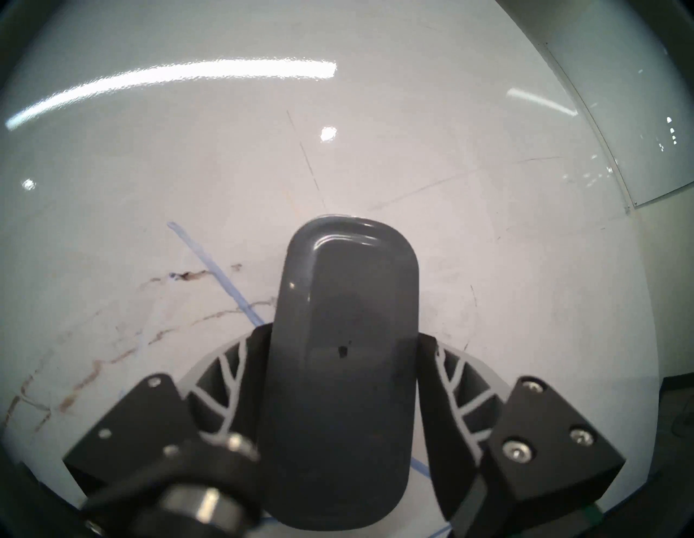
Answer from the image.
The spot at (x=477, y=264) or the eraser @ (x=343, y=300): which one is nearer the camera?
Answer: the eraser @ (x=343, y=300)
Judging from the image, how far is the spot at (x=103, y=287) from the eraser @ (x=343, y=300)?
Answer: around 10.2 cm
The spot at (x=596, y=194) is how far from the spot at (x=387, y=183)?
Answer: around 32.4 cm
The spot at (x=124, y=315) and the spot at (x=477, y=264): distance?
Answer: around 19.7 cm
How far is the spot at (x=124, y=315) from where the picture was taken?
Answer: around 9.7 cm
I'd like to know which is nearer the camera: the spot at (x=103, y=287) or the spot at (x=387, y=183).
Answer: the spot at (x=103, y=287)
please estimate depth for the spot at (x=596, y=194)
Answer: around 28.4 cm
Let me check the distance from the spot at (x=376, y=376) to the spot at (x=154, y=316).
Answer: around 9.4 cm
